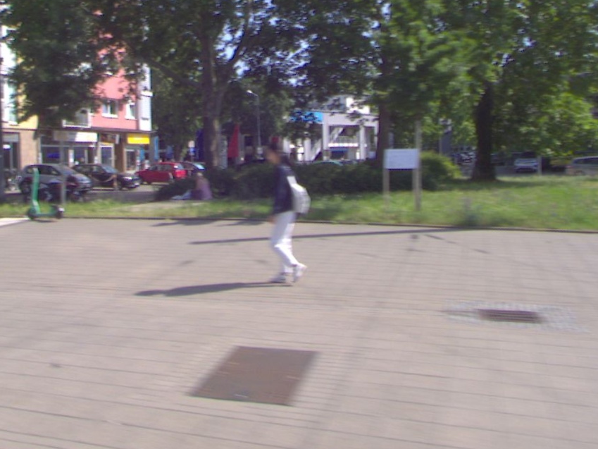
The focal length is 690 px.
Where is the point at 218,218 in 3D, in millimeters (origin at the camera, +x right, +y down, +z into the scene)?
(-1690, -114, 14350)

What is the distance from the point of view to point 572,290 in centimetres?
824

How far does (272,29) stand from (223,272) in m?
20.1

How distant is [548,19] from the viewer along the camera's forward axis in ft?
100

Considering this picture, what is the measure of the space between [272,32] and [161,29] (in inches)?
264

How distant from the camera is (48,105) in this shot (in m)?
17.4

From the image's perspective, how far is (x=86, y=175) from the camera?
108 ft

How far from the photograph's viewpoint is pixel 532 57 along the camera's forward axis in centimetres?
3019

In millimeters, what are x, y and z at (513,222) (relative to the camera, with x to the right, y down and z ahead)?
(3831, -62, 13324)

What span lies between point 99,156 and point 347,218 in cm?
3487

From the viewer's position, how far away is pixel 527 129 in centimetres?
3566

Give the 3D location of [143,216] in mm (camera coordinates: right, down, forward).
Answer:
(-3465, -176, 15056)

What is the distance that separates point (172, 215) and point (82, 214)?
7.53 ft

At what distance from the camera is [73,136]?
4137 cm

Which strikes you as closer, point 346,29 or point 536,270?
point 536,270

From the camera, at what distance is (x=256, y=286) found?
826 centimetres

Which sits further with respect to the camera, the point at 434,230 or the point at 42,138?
the point at 42,138

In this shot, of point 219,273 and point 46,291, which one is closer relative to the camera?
point 46,291

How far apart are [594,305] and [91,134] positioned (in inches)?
1573

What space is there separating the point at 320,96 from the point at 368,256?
24.2 m

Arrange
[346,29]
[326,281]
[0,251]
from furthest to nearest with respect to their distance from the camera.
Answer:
[346,29] → [0,251] → [326,281]

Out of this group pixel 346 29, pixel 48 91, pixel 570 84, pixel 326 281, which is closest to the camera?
pixel 326 281

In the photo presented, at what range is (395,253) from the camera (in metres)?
10.5
